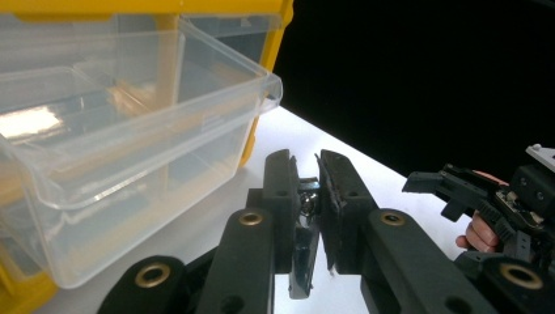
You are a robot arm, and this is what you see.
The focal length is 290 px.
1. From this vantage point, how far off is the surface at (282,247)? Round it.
8 centimetres
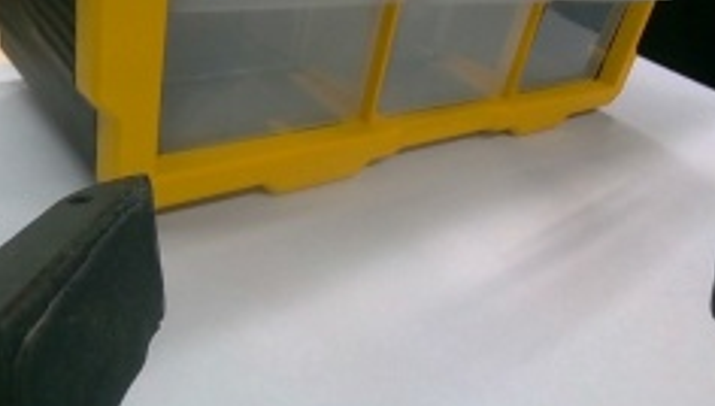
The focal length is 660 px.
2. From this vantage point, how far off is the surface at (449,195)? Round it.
35 centimetres
